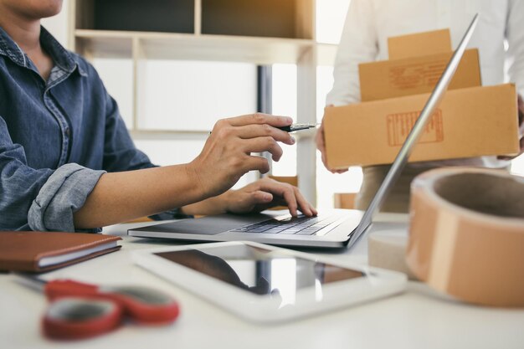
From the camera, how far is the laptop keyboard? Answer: 67.6 cm
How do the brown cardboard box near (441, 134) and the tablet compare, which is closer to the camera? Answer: the tablet
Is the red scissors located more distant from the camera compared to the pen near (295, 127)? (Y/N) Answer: N
